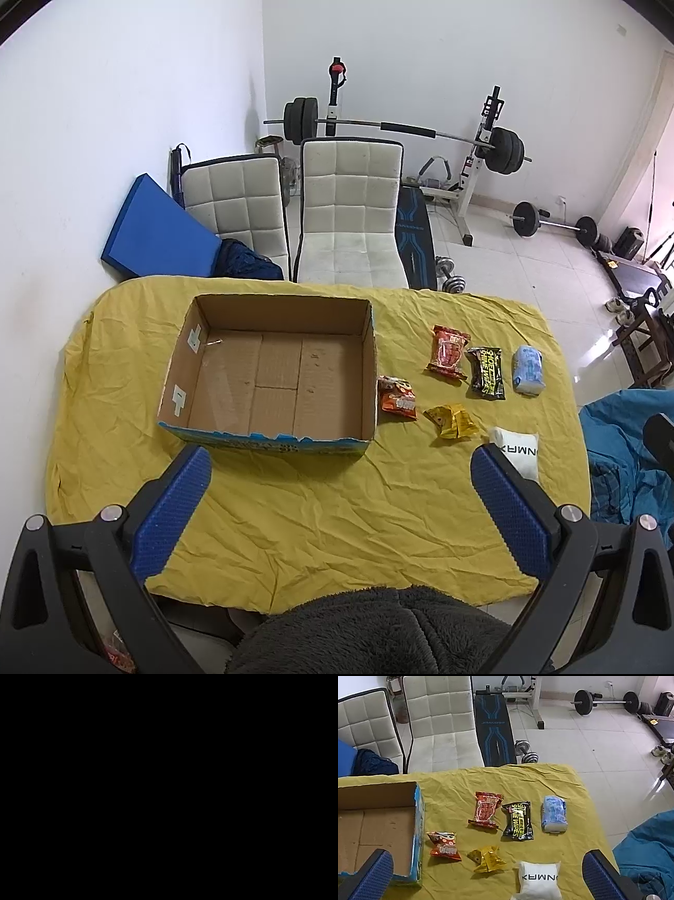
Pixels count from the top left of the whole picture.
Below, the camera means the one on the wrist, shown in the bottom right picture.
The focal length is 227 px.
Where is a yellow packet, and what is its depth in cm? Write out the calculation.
Position in the image: (487, 858)
Opposite edges: (483, 847), (490, 873)
Apparent size = √((490 − 483)² + (873 − 847)²) = 27 px
Actual size ≈ 6.4 cm
Depth = focal length × actual size / apparent size = 227 × 6.4 / 27 = 53.8 cm
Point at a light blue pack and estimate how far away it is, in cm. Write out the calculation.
Position in the image: (554, 814)
Opposite edges: (554, 795), (554, 833)
Apparent size = 833 − 795 = 38 px
Actual size ≈ 10.4 cm
Depth = focal length × actual size / apparent size = 227 × 10.4 / 38 = 62.1 cm
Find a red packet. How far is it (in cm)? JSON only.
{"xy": [486, 810], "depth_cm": 62.1}
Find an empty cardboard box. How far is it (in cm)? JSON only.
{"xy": [364, 834], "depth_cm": 57.7}
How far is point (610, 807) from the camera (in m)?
1.508
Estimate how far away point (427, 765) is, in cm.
117.5
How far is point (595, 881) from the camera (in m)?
0.099
